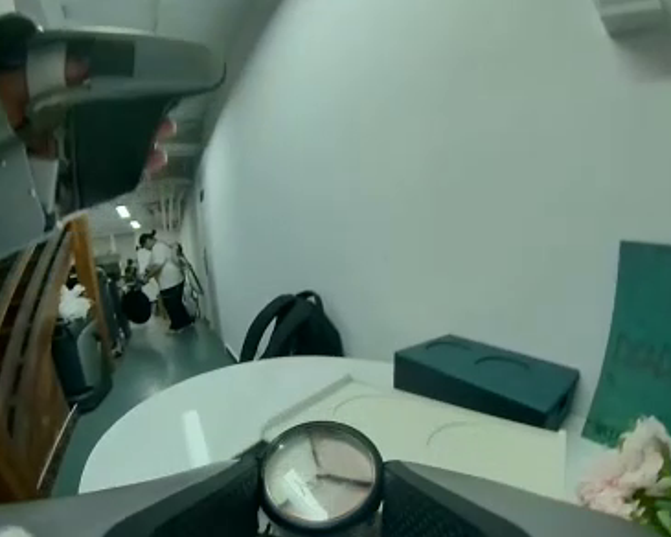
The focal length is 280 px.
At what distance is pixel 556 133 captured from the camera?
32.5 centimetres

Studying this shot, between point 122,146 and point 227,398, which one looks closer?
point 122,146

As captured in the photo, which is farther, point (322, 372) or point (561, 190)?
point (322, 372)

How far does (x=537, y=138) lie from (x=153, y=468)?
665mm

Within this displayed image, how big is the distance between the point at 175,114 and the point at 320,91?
252.0cm

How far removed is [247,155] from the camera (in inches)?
57.91

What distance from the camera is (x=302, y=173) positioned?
953 mm

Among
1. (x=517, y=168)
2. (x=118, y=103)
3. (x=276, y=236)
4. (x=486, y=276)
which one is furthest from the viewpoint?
(x=276, y=236)

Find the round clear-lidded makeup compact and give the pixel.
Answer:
[322,480]

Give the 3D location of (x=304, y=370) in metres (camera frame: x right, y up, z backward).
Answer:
(-0.062, -0.200, -0.521)

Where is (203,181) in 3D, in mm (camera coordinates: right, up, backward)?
(-1416, 990, -2881)

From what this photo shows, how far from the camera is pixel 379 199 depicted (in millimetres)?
644

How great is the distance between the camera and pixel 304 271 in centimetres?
100.0

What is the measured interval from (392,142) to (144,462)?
2.325 feet

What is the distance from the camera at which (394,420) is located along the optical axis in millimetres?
231

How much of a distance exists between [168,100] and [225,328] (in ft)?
8.64

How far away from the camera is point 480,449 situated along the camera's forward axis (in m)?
0.18

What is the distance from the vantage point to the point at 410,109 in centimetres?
54.3
